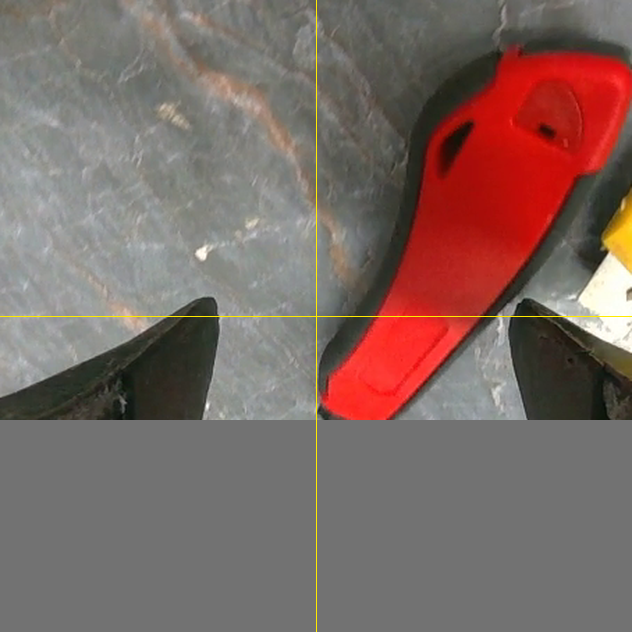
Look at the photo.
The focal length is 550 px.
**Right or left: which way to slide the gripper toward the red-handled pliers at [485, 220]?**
Right.

